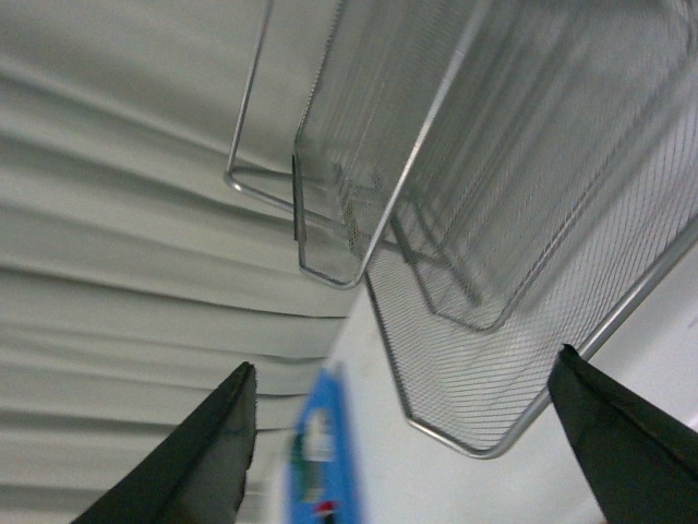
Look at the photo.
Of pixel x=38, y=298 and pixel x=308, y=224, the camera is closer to pixel x=308, y=224.
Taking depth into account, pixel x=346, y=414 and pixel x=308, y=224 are 36.4 cm apart.
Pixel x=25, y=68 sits 46.4 cm from the camera.
